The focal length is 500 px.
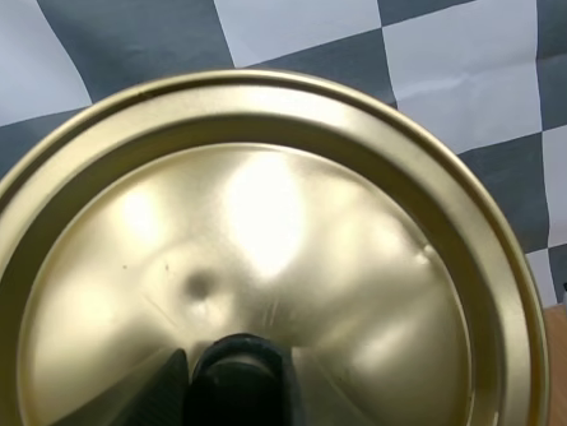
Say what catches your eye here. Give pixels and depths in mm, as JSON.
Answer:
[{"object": "lid", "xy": [255, 220], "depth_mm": 153}]

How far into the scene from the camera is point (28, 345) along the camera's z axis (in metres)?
0.153

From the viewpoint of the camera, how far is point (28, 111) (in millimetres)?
508

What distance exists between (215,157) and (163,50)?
38.4cm

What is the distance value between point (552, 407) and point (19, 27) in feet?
2.172

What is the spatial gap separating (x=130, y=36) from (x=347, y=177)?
0.408 metres

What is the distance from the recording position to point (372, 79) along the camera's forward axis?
0.535 metres

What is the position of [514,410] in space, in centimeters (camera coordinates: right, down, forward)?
(6.9, 5.9, 14.2)

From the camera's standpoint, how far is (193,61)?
50.8 cm

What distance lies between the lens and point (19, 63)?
48.9 cm

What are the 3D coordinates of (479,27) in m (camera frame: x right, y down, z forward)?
(0.202, -0.191, 0.518)

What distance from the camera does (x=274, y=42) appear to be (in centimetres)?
51.2

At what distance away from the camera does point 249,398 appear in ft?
0.369

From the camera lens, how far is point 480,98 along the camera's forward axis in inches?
21.59

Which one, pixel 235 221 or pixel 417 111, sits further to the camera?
pixel 417 111

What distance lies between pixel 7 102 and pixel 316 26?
32.0 centimetres

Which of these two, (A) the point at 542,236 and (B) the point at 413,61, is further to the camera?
(A) the point at 542,236

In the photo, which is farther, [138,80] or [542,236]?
[542,236]
